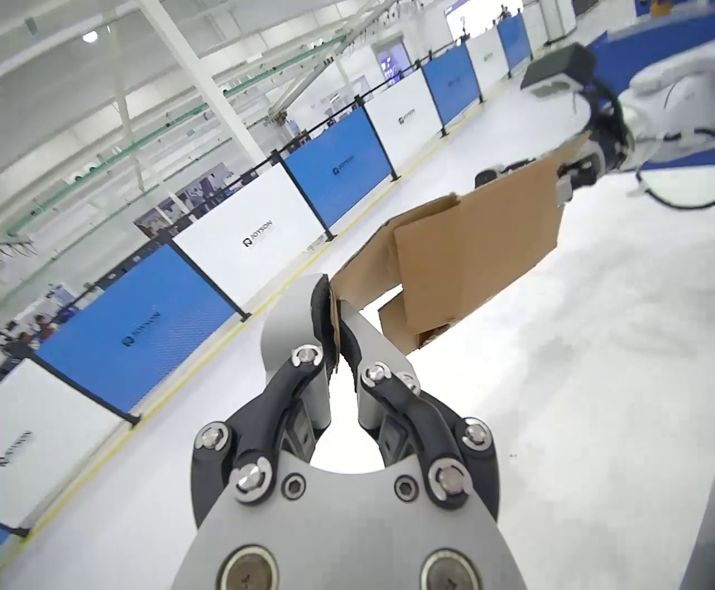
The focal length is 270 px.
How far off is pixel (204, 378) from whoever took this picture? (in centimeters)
234.2 centimeters
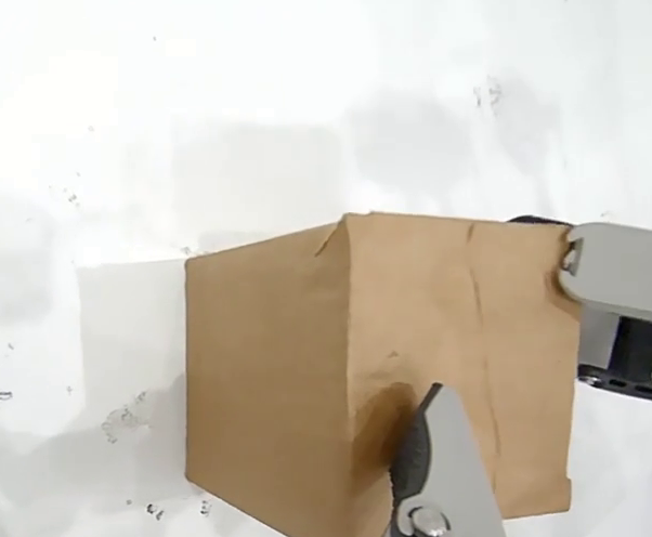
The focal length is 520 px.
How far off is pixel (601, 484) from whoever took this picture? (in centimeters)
38.3 centimeters
